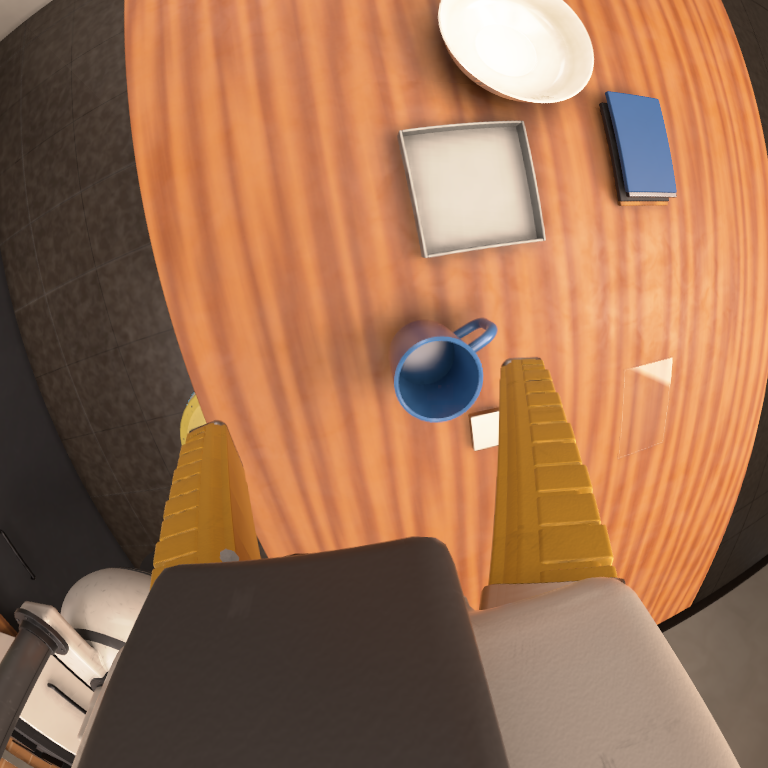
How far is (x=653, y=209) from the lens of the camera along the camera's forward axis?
1.284ft

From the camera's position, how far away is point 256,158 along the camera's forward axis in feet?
1.158

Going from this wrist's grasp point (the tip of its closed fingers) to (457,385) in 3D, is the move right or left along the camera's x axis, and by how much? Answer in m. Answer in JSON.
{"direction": "right", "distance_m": 0.086}

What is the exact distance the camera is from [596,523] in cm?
6.6

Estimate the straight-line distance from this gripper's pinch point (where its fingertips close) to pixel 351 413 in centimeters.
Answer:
29.5

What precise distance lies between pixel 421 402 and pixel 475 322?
0.335ft

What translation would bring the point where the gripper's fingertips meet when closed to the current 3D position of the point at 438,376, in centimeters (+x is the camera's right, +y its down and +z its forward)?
(7.1, -2.4, 27.8)

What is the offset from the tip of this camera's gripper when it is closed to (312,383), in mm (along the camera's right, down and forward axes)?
(-75, -16, 277)

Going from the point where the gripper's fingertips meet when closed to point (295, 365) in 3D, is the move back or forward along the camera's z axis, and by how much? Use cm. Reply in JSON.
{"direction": "forward", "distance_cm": 26.8}

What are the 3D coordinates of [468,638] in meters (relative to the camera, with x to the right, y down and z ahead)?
(0.006, 0.018, 0.023)

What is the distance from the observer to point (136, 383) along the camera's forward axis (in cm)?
134.1

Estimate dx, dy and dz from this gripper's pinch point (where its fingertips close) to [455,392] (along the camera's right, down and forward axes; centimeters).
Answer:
(8.2, -0.6, 23.0)

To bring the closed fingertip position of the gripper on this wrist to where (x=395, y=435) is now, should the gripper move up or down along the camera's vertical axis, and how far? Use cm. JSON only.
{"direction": "down", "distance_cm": 4.8}

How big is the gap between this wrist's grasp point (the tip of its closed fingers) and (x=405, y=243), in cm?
28.5

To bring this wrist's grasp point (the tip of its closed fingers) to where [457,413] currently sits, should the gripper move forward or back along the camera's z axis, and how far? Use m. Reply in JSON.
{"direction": "forward", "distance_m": 0.196}

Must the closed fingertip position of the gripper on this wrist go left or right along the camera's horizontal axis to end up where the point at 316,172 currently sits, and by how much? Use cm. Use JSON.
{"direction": "left", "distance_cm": 6.4}

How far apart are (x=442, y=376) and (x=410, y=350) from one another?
11.7 cm

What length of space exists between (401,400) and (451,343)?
0.381 feet

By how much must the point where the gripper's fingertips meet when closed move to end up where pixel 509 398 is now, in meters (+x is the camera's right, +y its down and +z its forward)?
(0.051, -0.010, -0.041)

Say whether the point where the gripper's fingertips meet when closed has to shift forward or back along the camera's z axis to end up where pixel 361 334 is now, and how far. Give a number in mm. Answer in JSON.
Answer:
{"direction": "forward", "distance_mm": 261}
